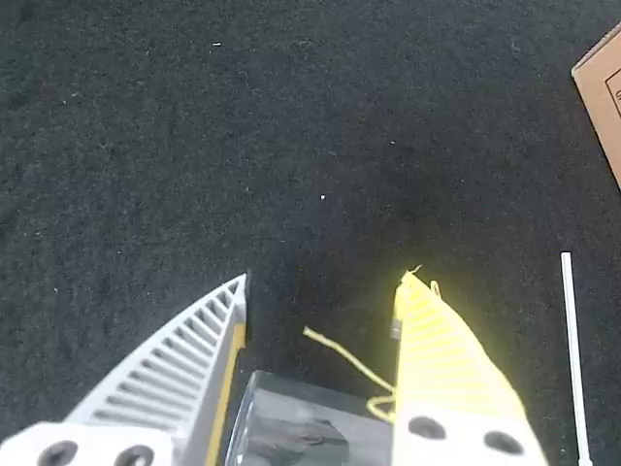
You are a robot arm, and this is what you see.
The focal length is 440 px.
- From where this photo was taken, how far away is the spot at (475, 100)? Round it.
- Estimated at 10 inches.
- Find out if the spot at (183, 304) is farther than 13 inches from the camera
- no
- Length of the straight line joining the spot at (302, 130) and the spot at (478, 34)? Round it.
- I get 5 inches.
- i need the depth for the spot at (438, 132)
Round it.
- About 9 inches.
- Looking at this photo, what's the depth of the spot at (478, 34)? Round it.
- The camera is 10 inches from the spot at (478, 34).
- Estimate how far from the lens the spot at (119, 146) is. Round it.
- 8 inches, roughly.
